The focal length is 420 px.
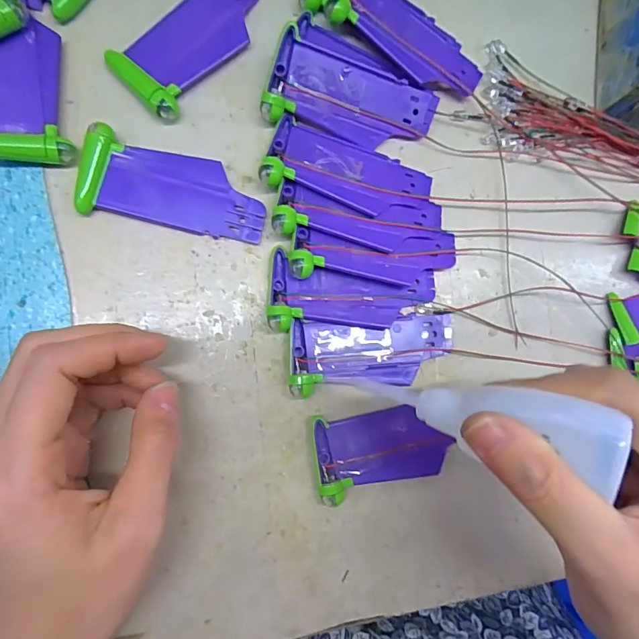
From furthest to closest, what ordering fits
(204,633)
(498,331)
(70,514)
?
(498,331) > (204,633) > (70,514)

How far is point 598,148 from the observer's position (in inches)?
10.06

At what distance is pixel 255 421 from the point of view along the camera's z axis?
0.717ft

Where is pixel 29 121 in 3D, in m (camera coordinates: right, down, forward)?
(-0.138, -0.094, 0.201)

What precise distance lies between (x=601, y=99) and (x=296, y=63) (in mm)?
186

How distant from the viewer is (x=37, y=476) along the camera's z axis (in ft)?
0.460

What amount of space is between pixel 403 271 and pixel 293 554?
15.6 cm

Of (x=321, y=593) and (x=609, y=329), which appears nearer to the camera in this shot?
(x=321, y=593)

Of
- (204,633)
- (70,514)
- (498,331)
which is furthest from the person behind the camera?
(498,331)

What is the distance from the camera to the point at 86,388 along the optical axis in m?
0.192

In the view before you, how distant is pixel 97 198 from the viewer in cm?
20.8

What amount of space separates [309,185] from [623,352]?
0.203 meters

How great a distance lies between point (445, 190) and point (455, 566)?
20.8 cm

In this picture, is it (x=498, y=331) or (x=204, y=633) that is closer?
(x=204, y=633)

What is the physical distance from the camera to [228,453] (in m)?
0.215

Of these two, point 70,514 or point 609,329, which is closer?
point 70,514

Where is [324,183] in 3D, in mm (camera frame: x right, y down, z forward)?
(3, -71, 223)

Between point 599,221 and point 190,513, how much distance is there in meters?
0.284

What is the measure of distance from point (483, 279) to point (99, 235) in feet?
0.680

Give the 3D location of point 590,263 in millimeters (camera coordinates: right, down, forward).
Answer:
(162, -34, 255)

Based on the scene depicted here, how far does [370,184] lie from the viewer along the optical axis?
8.96 inches

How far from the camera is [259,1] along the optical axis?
0.760ft

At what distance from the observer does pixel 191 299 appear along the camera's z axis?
218 millimetres
